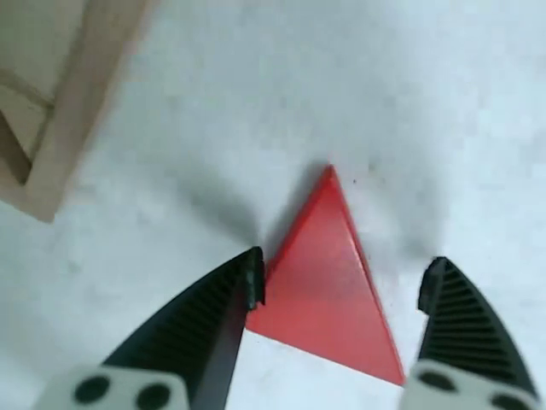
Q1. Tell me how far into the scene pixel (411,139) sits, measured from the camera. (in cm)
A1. Somewhere near 10.1cm.

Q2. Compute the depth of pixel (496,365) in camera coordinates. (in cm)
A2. Looks like 8.1cm.

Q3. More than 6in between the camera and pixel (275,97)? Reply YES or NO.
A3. NO.

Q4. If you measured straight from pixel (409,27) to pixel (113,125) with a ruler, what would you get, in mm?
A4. Approximately 81mm.

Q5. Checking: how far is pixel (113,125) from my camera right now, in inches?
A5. Roughly 4.3in.

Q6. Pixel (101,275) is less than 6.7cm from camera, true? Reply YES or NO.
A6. NO.

